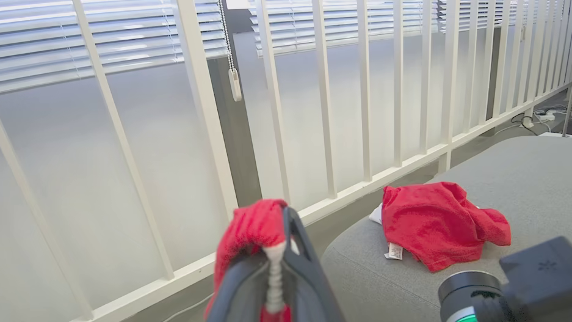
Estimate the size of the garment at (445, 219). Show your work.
Physical size ≈ 14.7 cm
Edges: (442, 182), (449, 265)
Apparent size = √((449 - 442)² + (265 - 182)²) = 83 px
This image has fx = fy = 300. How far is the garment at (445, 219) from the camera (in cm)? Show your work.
Distance from the camera = focal length · physical size / apparent size = 300 · 14.7 / 83 = 53.1 cm
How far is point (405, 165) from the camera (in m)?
1.199
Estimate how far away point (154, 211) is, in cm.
93.5
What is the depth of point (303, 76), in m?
1.087
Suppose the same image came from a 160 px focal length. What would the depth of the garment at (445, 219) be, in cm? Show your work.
Distance from the camera = focal length · physical size / apparent size = 160 · 14.7 / 83 = 28.3 cm
